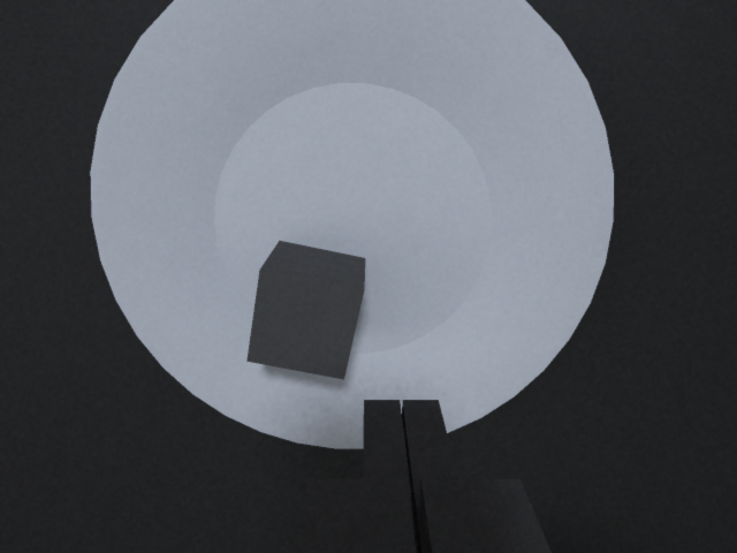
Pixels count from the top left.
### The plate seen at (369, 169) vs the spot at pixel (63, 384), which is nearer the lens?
The plate seen at (369, 169) is the nearer one.

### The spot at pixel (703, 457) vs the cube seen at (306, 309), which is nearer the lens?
The cube seen at (306, 309) is the nearer one.

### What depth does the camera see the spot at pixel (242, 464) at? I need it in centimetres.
About 25.1 centimetres from the camera.

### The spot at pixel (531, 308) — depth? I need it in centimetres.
20.5 centimetres or so.

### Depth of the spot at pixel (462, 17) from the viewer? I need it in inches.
Its depth is about 6.5 inches.

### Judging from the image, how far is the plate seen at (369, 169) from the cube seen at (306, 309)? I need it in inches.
Roughly 2.5 inches.

